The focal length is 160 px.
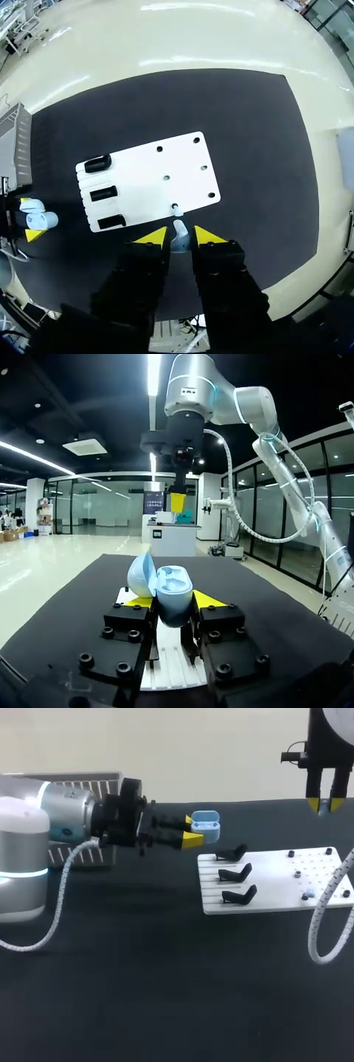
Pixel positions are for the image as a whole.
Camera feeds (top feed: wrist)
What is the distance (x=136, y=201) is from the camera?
314 mm

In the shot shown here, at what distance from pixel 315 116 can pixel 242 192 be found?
46.0 centimetres

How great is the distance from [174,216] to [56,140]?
0.348 metres

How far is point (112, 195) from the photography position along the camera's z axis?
0.958ft

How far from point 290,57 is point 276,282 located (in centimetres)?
89.4

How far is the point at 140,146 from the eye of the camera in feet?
1.049

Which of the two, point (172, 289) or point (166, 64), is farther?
point (166, 64)

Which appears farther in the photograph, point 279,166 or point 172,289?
point 279,166

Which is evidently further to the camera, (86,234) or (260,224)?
(260,224)

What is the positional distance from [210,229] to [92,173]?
28.3 centimetres

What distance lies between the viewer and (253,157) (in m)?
0.345

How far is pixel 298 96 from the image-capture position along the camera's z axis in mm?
383

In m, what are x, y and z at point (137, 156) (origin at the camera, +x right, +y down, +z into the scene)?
(-0.081, -0.042, 0.318)

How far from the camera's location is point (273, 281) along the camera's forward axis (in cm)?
33.5

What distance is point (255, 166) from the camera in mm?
345

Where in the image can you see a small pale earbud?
(179,233)

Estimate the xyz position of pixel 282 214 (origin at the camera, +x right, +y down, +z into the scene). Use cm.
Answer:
(28.3, 10.4, 34.6)

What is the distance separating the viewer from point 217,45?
14.27 inches
